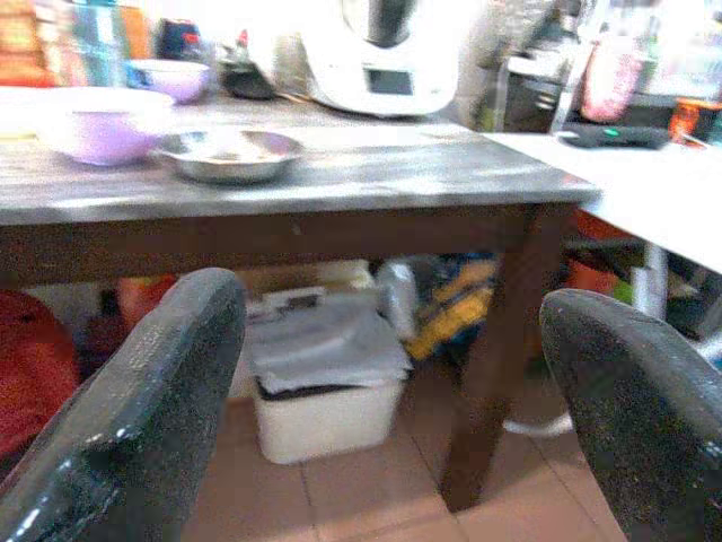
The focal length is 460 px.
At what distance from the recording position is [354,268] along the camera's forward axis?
1.15 metres

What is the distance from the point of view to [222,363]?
8.7cm

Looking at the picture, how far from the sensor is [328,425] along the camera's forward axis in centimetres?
98.0

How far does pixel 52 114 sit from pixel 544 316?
1.631ft

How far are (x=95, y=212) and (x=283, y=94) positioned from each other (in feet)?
2.19

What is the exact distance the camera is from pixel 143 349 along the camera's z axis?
0.07 metres

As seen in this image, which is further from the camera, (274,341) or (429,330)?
(429,330)

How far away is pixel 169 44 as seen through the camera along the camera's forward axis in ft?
2.93

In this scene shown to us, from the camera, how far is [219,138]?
54.6 centimetres

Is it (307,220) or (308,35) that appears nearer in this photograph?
(307,220)

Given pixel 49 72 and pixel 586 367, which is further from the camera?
pixel 49 72

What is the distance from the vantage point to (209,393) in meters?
0.08

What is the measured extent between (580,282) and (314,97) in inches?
30.40

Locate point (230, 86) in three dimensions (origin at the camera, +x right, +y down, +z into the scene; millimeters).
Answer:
(-271, -371, 921)

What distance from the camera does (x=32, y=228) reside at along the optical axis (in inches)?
15.46

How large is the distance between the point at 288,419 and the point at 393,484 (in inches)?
10.81

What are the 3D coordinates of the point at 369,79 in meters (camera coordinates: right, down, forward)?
(0.009, -0.350, 0.840)

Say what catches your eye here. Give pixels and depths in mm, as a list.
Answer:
- white bin (322, 384): 915 mm
